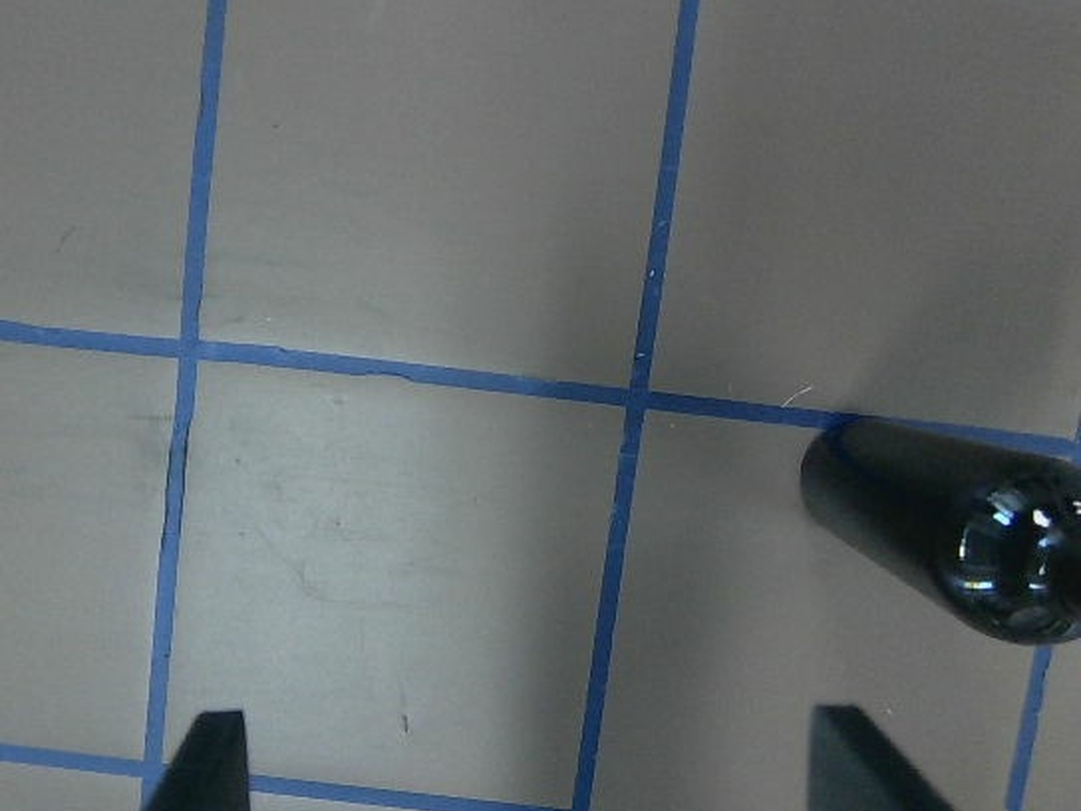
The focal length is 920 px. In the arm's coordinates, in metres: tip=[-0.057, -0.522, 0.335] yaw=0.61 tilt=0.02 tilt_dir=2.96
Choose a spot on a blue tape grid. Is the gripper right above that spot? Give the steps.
Blue tape grid: at (191, 350)
Going straight down, the gripper lands at: (484, 449)
Offset right in the image ≈ -0.156 m
Offset up in the image ≈ 0.054 m
Image right, in the arm's axes = (cos(yaw), sin(yaw)) = (cos(0.61), sin(0.61)) = (0.820, 0.573)
Image up, in the arm's axes = (-sin(yaw), cos(yaw)) = (-0.573, 0.820)
Move = offset right * image right + offset up * image up = -0.156 * (0.820, 0.573) + 0.054 * (-0.573, 0.820) = (-0.159, -0.045) m
New position = tip + move = (-0.057, -0.522) + (-0.159, -0.045) = (-0.216, -0.567) m
Length of the move = sqrt((-0.159)^2 + (-0.045)^2) = 0.165 m
Lined up (within 0.02 m)? 0.165 >= 0.02, so no
